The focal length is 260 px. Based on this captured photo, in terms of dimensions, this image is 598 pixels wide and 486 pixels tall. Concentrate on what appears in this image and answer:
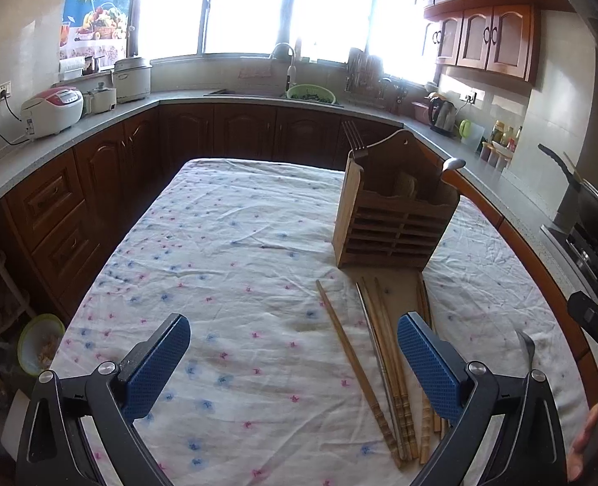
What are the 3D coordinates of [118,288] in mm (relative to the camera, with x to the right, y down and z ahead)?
(-222, 57, 256)

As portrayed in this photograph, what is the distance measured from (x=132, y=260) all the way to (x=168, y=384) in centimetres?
18.7

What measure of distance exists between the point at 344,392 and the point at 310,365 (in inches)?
1.70

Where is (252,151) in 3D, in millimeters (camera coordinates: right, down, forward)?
(-267, -527, 1395)

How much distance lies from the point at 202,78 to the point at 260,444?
6.892 ft

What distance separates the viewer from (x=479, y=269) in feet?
1.26

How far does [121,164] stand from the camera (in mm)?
989

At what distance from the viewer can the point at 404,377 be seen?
8.82 inches

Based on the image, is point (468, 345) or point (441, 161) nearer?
point (468, 345)

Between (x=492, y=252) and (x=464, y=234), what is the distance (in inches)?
3.03

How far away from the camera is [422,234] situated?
12.46 inches

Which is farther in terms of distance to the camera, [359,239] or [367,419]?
[359,239]

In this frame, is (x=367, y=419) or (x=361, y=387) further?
(x=361, y=387)

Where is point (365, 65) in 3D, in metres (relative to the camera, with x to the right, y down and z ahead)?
(0.462, -1.192, 1.384)

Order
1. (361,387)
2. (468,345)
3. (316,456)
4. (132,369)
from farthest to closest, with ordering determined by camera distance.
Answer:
(468,345), (361,387), (316,456), (132,369)

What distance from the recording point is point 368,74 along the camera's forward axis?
4.624ft

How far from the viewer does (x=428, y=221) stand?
0.30 m

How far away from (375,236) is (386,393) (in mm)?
190

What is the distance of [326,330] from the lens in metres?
0.26

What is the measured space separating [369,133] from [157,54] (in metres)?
1.92

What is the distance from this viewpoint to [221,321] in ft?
0.83

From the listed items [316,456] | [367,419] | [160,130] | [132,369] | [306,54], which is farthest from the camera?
[306,54]

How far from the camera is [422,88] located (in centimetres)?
157.7
